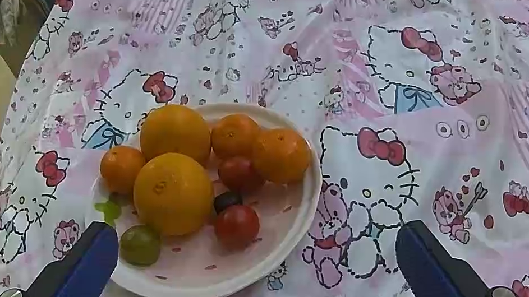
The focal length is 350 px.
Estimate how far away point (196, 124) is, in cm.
29.1
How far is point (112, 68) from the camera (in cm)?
42.3
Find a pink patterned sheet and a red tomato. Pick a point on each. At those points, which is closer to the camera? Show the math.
Pink patterned sheet: pixel (468, 84), depth: about 29.6 cm
Red tomato: pixel (237, 226), depth: about 23.9 cm
Comparison: 23.9 < 29.6
Closer to the camera: red tomato
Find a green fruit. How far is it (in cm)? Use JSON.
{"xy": [141, 244], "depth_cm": 23.7}
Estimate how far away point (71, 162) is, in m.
0.322
